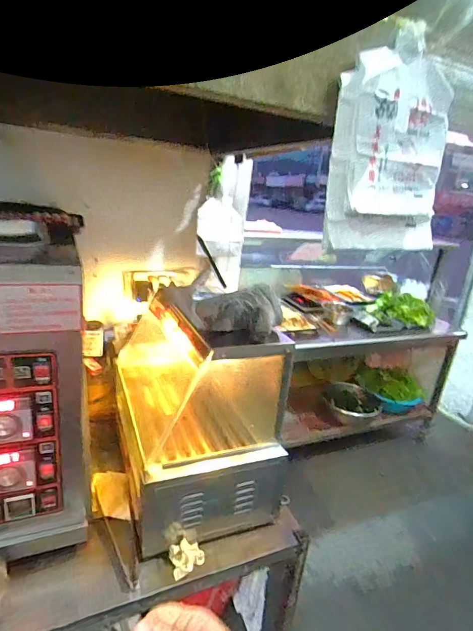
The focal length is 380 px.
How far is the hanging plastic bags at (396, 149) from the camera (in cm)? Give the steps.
Endpoints: (407, 20), (376, 250)
Real size ≈ 39.4 cm
Size in the image = sqrt((407 - 376)^2 + (250 - 20)^2) = 232 px
Distance = focal length * real size / size in the image = 380 * 39.4 / 232 = 64.5 cm
